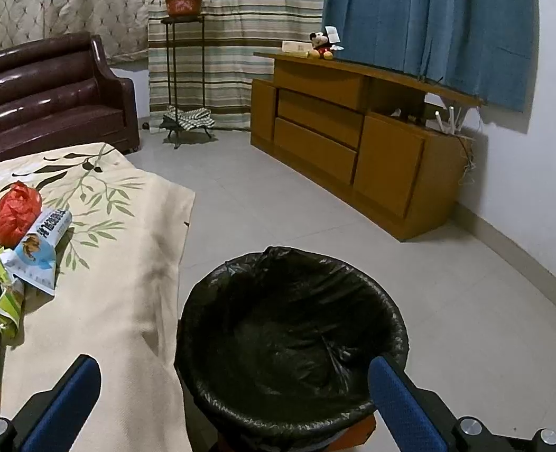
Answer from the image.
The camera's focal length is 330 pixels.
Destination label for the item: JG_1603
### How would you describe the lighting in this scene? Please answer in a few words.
Bright and fairly even

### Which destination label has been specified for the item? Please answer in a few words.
JG_1603

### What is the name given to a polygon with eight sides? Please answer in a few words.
An octagon

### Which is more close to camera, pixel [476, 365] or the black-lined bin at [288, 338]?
the black-lined bin at [288, 338]

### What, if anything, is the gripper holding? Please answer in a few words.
Nothing

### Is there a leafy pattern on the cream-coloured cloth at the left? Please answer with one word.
Yes

